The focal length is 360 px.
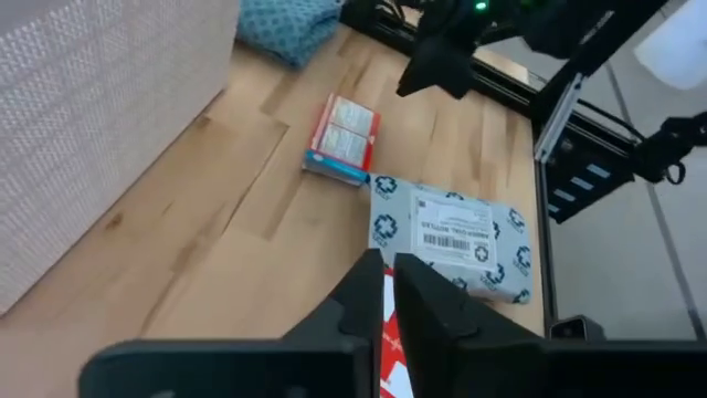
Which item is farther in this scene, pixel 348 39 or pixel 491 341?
pixel 348 39

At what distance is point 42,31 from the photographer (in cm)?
16.4

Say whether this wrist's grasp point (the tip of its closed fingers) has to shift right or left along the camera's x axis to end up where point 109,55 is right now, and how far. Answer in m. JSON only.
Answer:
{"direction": "left", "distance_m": 0.161}

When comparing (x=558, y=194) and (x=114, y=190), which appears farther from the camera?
(x=558, y=194)

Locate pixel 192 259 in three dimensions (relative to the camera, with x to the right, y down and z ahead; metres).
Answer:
(-0.148, 0.051, 0.322)

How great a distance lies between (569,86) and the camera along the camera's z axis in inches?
23.58

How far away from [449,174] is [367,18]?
317mm

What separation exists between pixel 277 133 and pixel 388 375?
0.315 m

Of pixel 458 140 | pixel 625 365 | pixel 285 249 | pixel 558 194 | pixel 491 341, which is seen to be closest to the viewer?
pixel 625 365

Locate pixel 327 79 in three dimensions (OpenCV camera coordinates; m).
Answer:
(-0.044, -0.189, 0.544)

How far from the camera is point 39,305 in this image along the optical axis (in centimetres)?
26.1

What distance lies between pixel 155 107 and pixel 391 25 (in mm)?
484

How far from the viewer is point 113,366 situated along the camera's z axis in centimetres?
3.5

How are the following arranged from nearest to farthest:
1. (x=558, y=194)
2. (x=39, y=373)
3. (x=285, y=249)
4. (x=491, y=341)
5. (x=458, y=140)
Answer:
(x=491, y=341), (x=39, y=373), (x=285, y=249), (x=458, y=140), (x=558, y=194)

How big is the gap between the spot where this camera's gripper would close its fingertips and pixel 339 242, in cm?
28.4

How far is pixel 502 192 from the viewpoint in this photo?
21.57 inches

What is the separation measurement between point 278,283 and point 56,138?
202 millimetres

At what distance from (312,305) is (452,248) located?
0.158 m

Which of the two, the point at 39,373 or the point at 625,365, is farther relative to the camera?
the point at 39,373

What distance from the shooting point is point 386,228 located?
1.195 ft

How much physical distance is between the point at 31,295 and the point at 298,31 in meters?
0.401

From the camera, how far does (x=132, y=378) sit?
0.036 metres

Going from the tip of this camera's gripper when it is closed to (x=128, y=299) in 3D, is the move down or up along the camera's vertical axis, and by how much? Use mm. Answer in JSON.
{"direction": "down", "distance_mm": 58}

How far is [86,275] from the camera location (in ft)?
0.928

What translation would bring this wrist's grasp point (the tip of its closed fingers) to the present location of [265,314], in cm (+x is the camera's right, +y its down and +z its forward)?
(-9.1, 8.0, 20.9)

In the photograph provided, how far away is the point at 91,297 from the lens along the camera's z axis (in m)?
0.276

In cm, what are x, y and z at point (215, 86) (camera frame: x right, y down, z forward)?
(-16.5, -13.6, 41.7)
